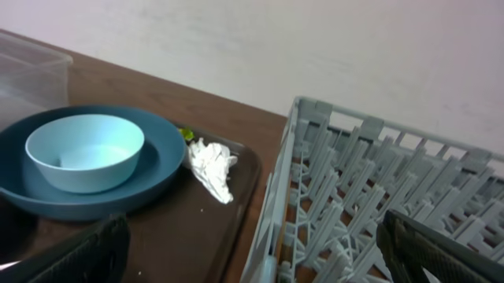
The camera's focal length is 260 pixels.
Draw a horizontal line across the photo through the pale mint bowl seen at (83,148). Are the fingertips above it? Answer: No.
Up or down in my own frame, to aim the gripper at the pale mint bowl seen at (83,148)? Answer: Move the gripper down.
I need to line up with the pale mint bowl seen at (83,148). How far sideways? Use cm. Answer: 22.6 centimeters to the left, approximately.
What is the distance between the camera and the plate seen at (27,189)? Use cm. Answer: 27.0 centimeters.
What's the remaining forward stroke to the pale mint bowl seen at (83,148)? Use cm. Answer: That'd be 23.3 centimeters.
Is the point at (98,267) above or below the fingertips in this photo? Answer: The point at (98,267) appears below the fingertips in the photo.
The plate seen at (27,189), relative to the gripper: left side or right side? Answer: Left, no doubt.
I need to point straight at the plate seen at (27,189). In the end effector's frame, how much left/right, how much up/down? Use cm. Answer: Go 23.9 centimeters to the left and 9.0 centimeters down.
